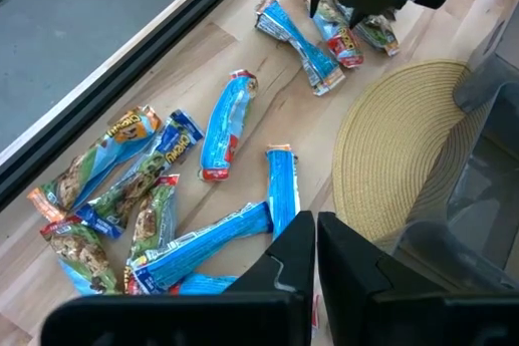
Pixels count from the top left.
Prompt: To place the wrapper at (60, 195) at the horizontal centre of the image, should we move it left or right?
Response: right

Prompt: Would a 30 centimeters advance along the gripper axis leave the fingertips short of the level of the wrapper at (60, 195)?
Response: no

